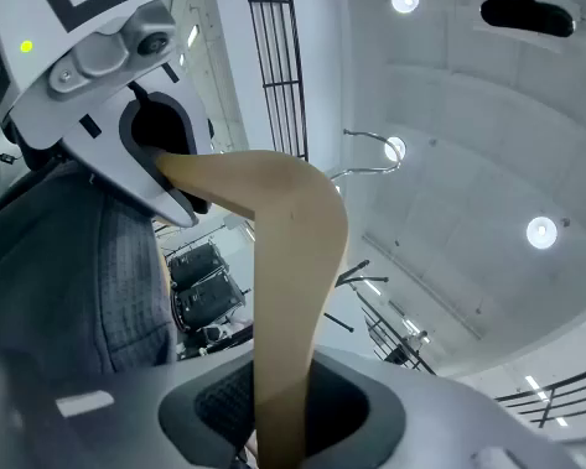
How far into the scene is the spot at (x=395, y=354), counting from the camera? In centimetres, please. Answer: Roughly 365.4 centimetres.
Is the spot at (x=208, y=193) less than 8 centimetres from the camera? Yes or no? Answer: no
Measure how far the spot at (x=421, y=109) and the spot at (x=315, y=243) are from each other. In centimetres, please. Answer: I get 478.9 centimetres.
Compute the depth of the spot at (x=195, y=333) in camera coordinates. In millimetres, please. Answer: Looks like 2362 millimetres.
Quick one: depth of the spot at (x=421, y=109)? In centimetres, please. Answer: The depth is 308.1 centimetres.
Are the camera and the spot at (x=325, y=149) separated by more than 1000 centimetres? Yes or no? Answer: no
